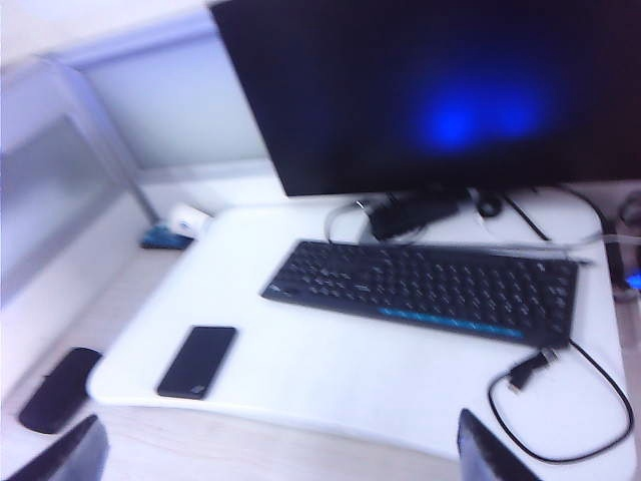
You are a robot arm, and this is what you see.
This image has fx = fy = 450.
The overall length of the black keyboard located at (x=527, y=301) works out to 42.9 centimetres.
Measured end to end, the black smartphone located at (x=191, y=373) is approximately 11.7 centimetres.
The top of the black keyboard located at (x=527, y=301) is 2.2 centimetres above the tabletop.
